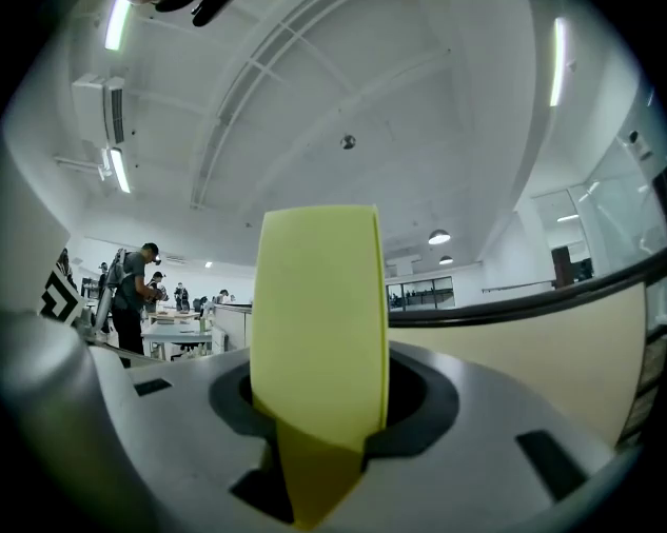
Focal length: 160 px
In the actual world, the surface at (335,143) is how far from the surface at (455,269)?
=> From the surface at (335,143) to the surface at (455,269) it is 6.38 meters.
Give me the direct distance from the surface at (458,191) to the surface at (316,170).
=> The 3D distance between the surface at (458,191) and the surface at (316,170) comes to 3.42 meters.
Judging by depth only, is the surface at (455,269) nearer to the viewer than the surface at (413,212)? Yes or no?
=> no
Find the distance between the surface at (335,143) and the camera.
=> The distance from the camera to the surface at (335,143) is 2.26 meters.
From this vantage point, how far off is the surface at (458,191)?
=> In this image, the depth of the surface at (458,191) is roughly 3.06 meters.
